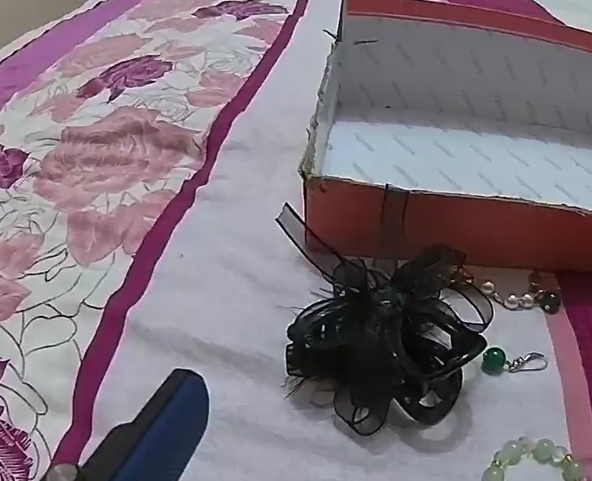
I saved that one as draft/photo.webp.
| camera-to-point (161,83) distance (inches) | 14.3 |
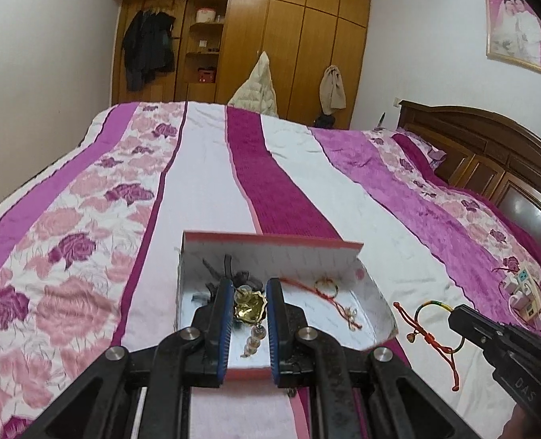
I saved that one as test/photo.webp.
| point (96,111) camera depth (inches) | 80.9 |
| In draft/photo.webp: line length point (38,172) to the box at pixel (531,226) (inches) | 12.7 |
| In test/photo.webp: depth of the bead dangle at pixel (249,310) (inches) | 4.5 |
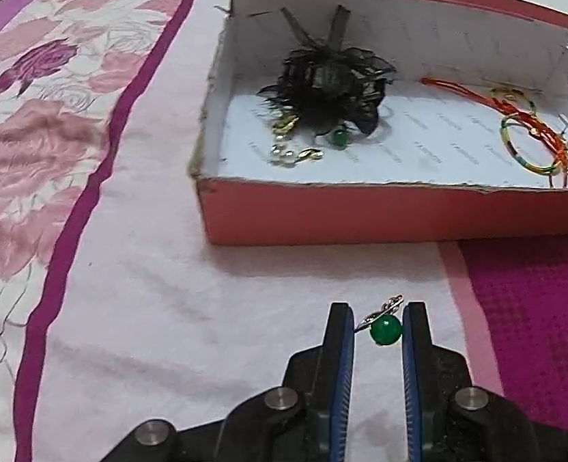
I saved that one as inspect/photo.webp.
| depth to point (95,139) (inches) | 10.3 |
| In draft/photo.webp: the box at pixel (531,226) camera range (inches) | 7.5 |
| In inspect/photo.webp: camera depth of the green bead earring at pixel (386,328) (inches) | 4.6 |
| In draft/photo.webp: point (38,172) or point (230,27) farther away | point (230,27) |
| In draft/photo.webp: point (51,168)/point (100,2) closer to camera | point (51,168) |
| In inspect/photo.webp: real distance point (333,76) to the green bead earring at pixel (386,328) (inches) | 6.7 |
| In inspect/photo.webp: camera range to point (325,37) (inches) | 10.9 |
